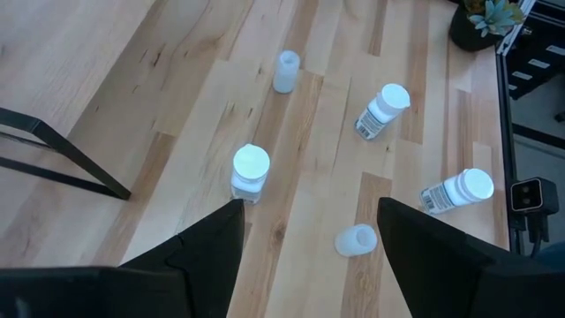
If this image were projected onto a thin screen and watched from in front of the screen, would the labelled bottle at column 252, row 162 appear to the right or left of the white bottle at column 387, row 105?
left
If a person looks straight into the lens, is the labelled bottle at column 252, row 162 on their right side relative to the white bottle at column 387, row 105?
yes
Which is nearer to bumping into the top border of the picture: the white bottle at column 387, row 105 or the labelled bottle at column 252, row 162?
the white bottle
